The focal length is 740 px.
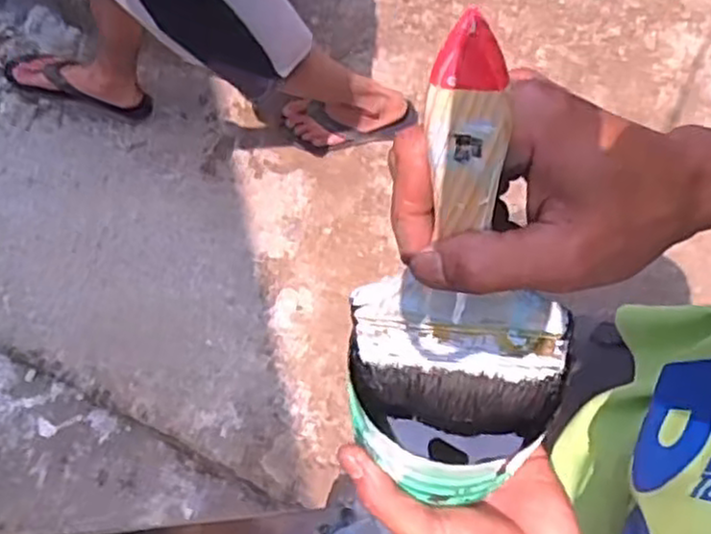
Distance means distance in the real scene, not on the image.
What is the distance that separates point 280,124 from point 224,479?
733mm

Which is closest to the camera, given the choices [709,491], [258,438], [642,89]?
[709,491]

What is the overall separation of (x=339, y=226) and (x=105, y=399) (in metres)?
0.57

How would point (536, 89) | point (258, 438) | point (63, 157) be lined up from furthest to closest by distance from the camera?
point (63, 157) > point (258, 438) > point (536, 89)

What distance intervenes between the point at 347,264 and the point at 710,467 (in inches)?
45.56

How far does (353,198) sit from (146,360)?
1.702 feet

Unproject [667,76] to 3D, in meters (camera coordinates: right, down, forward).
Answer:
(0.666, -0.407, 1.541)

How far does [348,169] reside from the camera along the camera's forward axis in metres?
1.53

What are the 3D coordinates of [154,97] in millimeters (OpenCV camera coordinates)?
(-461, -389, 1736)

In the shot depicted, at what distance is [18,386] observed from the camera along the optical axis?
163.2 cm

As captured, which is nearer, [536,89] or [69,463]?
[536,89]

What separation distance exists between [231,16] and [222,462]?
2.680 ft

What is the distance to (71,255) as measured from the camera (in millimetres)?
1614

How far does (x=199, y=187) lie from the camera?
158.4 centimetres

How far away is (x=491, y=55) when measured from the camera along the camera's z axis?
0.22 metres

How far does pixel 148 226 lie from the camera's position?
1588 mm

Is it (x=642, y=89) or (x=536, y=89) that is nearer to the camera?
(x=536, y=89)

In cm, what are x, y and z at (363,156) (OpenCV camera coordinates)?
(1.8, -22.8, 152.6)

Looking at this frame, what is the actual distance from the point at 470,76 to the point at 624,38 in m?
1.52

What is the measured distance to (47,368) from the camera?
1.56 metres

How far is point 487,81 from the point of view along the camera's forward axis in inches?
8.80

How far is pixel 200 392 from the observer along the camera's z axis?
142.2 centimetres
